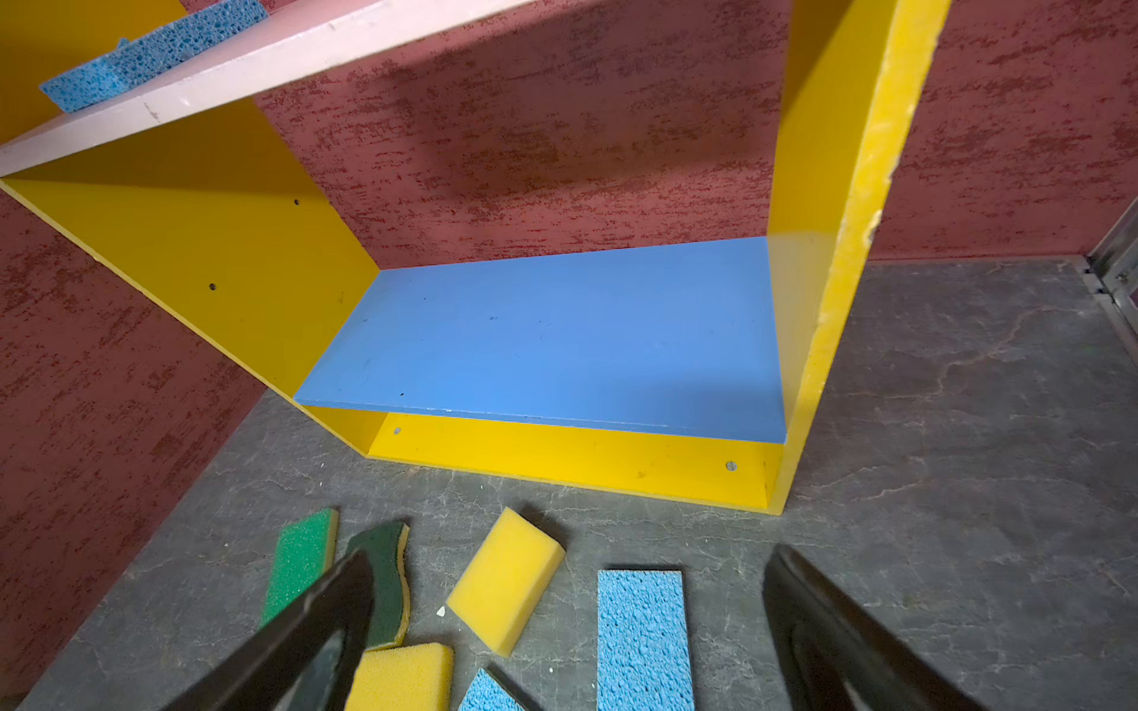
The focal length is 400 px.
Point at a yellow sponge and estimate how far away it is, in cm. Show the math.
Location: (504, 581)
Opposite edges: (471, 561), (537, 602)
Size in pixels = √((537 − 471)² + (602 − 561)²) = 78 px
Real size ≈ 7.3 cm
Distance from the camera = focal length × real size ÷ size in pixels = 400 × 7.3 ÷ 78 = 37.4 cm
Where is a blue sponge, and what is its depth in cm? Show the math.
Location: (642, 623)
Opposite edges: (598, 640), (687, 640)
Size in pixels = 687 − 598 = 89 px
Real size ≈ 7.4 cm
Distance from the camera = focal length × real size ÷ size in pixels = 400 × 7.4 ÷ 89 = 33.3 cm
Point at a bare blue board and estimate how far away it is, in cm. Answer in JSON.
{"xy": [618, 339], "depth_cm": 36.2}
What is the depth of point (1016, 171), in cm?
41.6
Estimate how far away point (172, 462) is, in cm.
65.2
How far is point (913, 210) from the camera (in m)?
0.47
